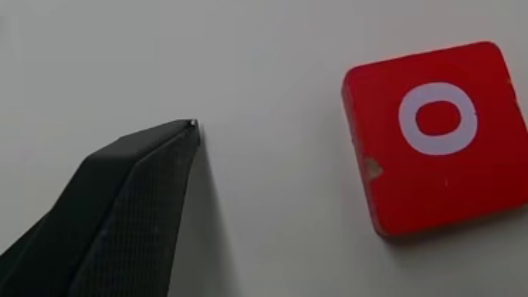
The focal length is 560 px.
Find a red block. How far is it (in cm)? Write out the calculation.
Pixel: (446, 155)
Opposite edges: (421, 55), (463, 220)
Span in the image = sqrt((463 - 421)**2 + (220 - 55)**2) = 170 px
True span ~ 2.9 cm
Distance from the camera = focal length * true span / span in the image = 560 * 2.9 / 170 = 9.6 cm
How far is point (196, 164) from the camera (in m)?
0.104
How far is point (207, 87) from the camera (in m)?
0.108
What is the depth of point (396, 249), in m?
0.102
